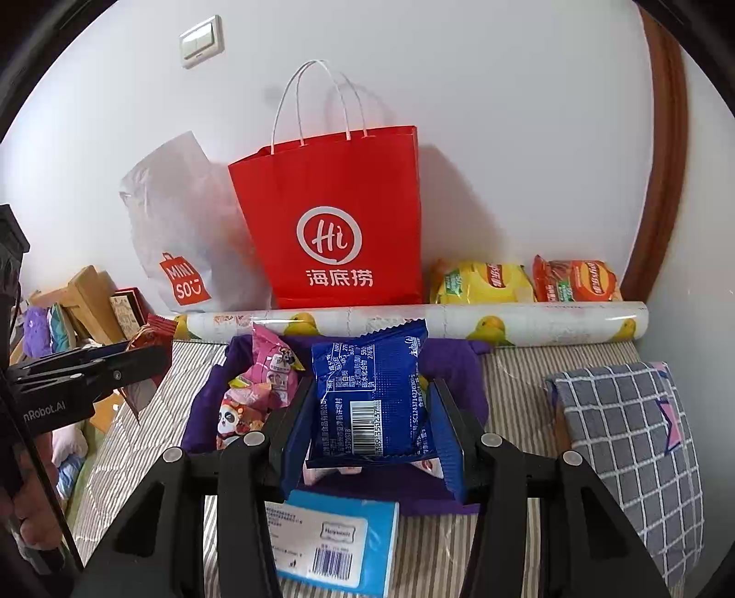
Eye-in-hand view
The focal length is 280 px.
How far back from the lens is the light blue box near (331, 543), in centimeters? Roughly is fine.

It's 17 cm away.

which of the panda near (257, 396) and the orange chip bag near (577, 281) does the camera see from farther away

It's the orange chip bag.

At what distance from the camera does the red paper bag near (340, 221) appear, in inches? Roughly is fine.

Depth: 13 in.

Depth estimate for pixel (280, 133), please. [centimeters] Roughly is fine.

Depth: 36 cm.

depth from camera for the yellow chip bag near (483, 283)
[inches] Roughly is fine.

Looks like 16 in.

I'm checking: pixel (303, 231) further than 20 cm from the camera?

Yes.

